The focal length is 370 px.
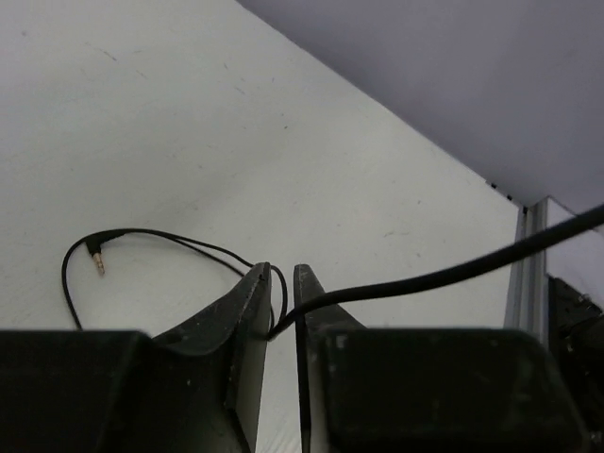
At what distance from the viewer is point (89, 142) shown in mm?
291

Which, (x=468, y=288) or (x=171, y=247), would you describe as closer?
(x=171, y=247)

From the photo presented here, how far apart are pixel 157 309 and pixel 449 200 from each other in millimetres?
371

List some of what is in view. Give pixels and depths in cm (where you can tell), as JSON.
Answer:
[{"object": "bare plug", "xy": [97, 260], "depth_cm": 23.6}, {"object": "metal rail", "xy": [528, 274], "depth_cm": 46.0}, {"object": "long thin cable", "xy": [170, 238]}]

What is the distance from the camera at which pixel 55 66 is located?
0.325m

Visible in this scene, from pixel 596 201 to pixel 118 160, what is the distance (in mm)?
648

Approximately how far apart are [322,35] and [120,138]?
0.421 metres

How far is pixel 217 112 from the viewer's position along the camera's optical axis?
1.241 feet

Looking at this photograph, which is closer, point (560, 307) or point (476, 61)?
point (560, 307)

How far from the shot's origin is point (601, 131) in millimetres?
500

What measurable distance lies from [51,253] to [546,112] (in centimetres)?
60.9

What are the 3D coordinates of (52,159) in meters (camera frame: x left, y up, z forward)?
(0.177, 0.051, 0.268)

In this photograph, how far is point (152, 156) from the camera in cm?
30.9

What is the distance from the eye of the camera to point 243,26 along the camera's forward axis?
0.517 m

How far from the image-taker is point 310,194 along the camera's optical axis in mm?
360

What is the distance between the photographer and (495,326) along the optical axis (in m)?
0.356

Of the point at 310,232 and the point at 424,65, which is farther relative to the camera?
the point at 424,65

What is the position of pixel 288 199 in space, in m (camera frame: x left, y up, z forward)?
(0.006, 0.028, 0.344)
